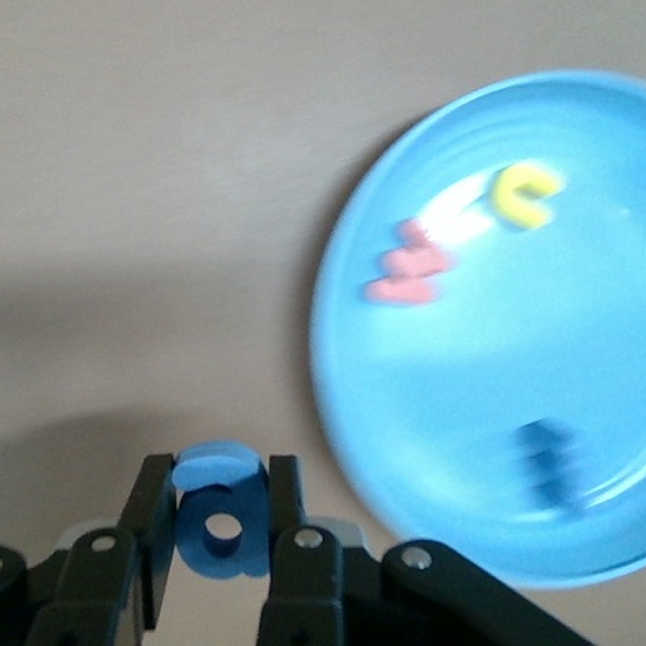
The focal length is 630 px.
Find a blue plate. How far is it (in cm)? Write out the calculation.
Position in the image: (547, 331)
Edges: (546, 74), (546, 586)
Span in the image = 586 - 74 = 512 px
Physical span ~ 19.6 cm
Depth = focal length * physical span / span in the image = 630 * 19.6 / 512 = 24.1 cm
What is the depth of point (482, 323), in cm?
25.6
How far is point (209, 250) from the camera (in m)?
0.24
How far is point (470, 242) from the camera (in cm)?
25.4
